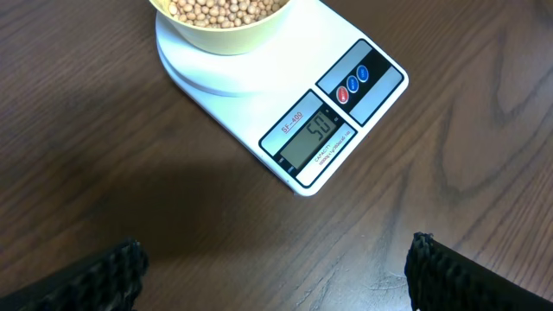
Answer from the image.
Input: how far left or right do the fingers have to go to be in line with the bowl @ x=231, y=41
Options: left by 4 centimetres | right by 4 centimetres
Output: left by 4 centimetres
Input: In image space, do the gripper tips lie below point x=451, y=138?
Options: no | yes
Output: yes
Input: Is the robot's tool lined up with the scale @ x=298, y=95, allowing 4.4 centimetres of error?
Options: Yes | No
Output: Yes
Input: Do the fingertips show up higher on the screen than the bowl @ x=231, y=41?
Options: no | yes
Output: no
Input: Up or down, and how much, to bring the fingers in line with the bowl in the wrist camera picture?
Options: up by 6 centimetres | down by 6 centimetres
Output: up by 6 centimetres
